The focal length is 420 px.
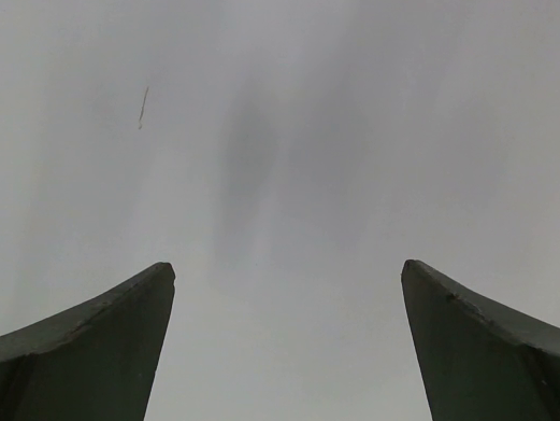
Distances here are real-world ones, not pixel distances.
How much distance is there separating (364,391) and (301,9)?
0.219 metres

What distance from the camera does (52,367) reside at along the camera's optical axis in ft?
0.248

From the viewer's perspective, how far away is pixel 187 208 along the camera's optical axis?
25.6 centimetres

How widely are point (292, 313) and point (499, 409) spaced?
174 mm

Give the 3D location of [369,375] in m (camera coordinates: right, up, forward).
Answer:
(0.052, -0.096, 0.243)

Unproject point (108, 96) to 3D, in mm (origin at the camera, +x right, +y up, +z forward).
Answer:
(-104, 69, 257)

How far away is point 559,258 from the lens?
215mm

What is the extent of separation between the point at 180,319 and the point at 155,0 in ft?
0.624

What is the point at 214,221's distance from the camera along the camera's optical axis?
9.99 inches

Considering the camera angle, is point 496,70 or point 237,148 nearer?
point 496,70

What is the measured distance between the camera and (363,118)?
0.229 m

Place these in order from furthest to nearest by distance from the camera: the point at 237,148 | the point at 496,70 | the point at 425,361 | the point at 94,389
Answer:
the point at 237,148
the point at 496,70
the point at 425,361
the point at 94,389

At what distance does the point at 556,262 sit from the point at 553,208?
0.029m

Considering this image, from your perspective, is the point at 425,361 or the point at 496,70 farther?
the point at 496,70

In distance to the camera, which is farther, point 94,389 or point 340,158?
point 340,158

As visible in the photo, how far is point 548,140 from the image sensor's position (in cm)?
21.0

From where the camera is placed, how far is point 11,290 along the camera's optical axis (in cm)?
28.6

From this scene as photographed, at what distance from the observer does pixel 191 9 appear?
24.2 centimetres

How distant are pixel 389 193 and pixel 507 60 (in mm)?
88

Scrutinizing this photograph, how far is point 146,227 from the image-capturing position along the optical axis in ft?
0.861

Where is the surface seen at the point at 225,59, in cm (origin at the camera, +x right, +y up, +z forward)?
(-3.1, 8.6, 24.2)

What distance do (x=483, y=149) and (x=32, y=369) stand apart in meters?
0.216

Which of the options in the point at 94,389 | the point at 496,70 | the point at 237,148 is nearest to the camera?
the point at 94,389
